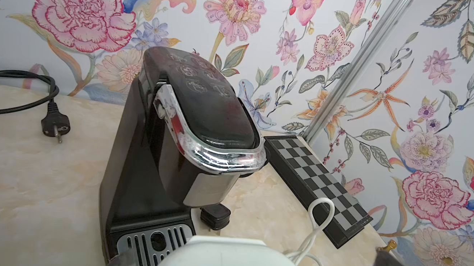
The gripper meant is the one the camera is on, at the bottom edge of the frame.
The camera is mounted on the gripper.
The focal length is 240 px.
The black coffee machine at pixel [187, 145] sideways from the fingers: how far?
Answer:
Left 5.4 cm.
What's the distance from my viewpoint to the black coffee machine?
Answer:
19.6 cm.
